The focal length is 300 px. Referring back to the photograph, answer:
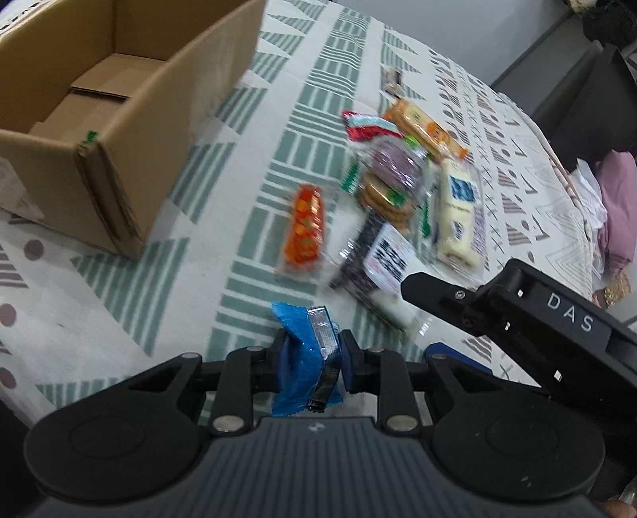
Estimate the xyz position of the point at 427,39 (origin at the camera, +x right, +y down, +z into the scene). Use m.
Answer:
(0.562, -1.129, 1.087)

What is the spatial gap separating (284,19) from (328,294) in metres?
0.40

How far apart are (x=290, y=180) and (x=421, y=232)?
0.367 feet

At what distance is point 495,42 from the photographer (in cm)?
95.2

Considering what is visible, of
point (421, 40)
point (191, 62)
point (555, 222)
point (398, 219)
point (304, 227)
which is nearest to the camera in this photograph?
point (191, 62)

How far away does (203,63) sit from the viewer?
11.3 centimetres

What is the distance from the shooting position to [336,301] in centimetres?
18.5

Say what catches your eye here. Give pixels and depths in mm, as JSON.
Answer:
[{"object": "open cardboard box", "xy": [116, 120], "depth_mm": 69}, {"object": "orange packet", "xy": [305, 231], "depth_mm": 170}, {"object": "red-and-white packet", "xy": [366, 126], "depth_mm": 244}, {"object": "orange cracker pack", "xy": [426, 128], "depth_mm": 270}]

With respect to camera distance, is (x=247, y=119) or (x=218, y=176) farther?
(x=247, y=119)

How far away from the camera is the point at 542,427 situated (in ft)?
0.15

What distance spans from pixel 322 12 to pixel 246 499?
1.824 feet

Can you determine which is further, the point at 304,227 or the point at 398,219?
the point at 398,219

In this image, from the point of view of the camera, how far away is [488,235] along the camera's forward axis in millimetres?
278

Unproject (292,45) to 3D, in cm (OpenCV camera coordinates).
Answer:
(-2.8, -26.7, 28.9)

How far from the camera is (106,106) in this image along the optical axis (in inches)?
6.52

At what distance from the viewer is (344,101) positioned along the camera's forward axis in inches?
10.48

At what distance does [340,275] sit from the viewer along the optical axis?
173 mm

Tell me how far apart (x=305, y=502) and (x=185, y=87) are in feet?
0.49
